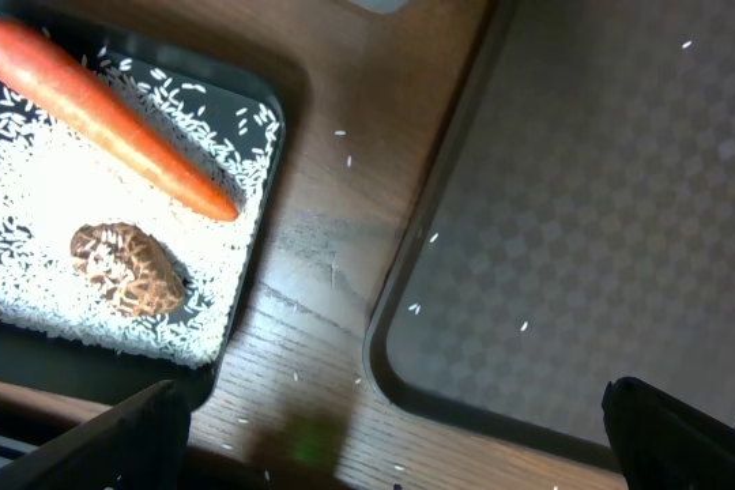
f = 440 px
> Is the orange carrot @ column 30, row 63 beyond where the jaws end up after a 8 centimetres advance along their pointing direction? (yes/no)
Yes
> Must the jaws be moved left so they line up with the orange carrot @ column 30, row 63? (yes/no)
Yes
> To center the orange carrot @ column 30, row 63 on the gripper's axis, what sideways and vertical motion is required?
Left: 17.3 centimetres, then up: 5.9 centimetres
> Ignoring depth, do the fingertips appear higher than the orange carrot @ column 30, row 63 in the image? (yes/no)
No
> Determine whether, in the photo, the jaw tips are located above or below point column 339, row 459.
Above
